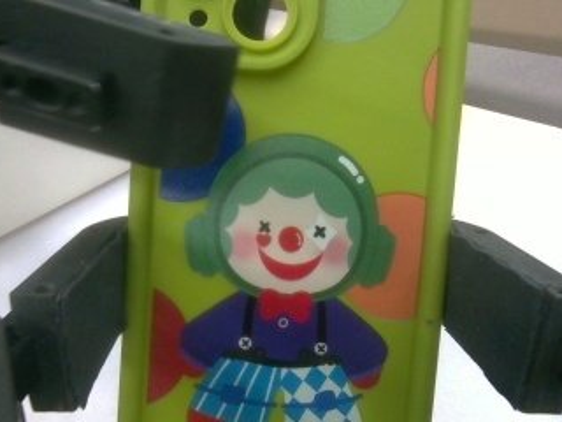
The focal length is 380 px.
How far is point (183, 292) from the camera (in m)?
0.084
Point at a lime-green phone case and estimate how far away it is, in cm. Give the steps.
Location: (287, 238)
Opposite edges: (130, 201), (449, 219)
Size in the image = √((449 - 130)² + (219 - 201)²) = 320 px
True size ≈ 6.8 cm
Depth = focal length × true size / size in the image = 380 × 6.8 / 320 = 8.1 cm
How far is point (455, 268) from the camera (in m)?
0.080
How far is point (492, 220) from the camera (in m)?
0.253
